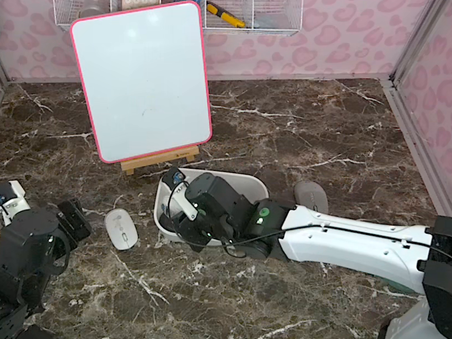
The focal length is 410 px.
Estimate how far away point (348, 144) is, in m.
1.082
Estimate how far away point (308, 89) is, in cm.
120.8
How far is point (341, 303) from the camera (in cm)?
83.1
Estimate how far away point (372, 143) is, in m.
1.083
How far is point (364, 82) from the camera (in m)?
1.221
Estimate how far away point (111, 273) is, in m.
0.875
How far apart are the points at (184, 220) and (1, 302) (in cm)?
32.5
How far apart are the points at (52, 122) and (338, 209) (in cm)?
76.8
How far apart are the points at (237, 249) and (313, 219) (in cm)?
37.7
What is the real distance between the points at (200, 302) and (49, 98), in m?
0.700
